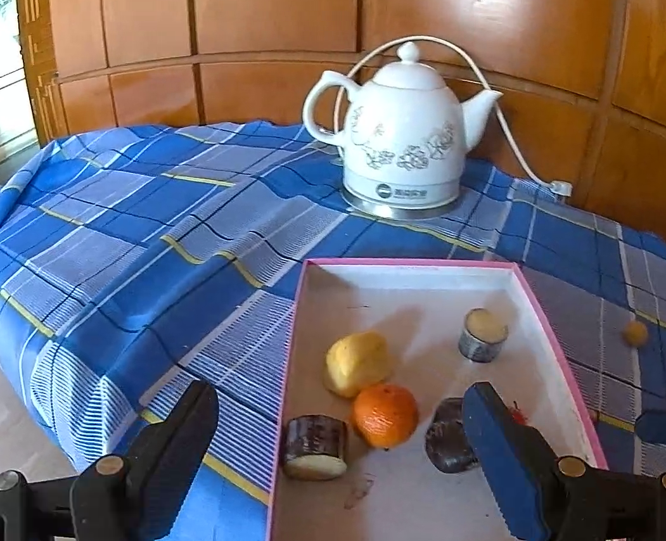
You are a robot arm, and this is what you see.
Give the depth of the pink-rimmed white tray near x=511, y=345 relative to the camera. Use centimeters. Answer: about 27.8 centimeters
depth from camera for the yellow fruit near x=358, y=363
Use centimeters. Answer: about 24.0 centimeters
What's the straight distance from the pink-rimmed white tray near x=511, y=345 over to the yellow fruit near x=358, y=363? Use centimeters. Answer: about 12.9 centimeters
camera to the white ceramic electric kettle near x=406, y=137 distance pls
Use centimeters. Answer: about 38.9 centimeters
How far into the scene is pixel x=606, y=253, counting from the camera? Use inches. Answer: about 15.6 inches
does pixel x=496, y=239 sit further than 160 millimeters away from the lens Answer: yes
